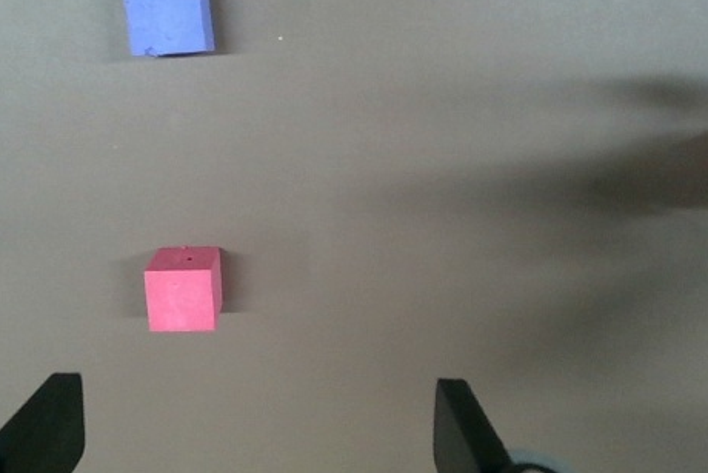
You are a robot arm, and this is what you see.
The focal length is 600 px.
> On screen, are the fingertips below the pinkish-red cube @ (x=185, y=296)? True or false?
true
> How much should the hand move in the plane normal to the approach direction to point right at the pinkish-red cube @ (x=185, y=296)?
left: 9.0 centimetres, down: 6.8 centimetres
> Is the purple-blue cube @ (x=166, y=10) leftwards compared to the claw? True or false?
true
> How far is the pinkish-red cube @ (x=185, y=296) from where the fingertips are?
38.1 centimetres
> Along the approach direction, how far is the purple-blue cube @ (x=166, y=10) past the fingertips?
32.7 centimetres
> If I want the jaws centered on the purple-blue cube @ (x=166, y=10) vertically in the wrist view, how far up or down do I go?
up: 17.5 centimetres
